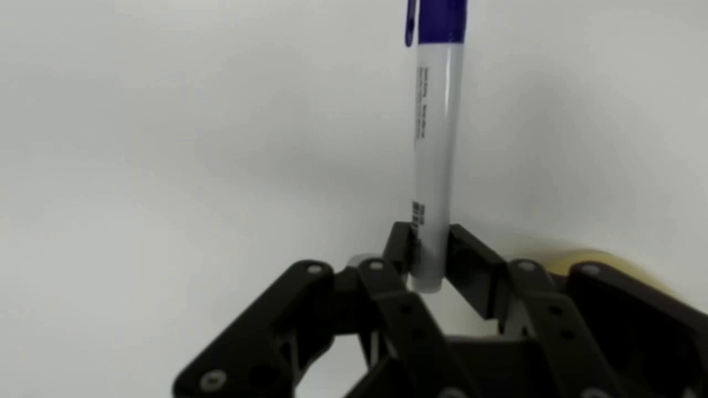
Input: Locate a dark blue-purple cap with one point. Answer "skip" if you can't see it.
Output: (442, 21)
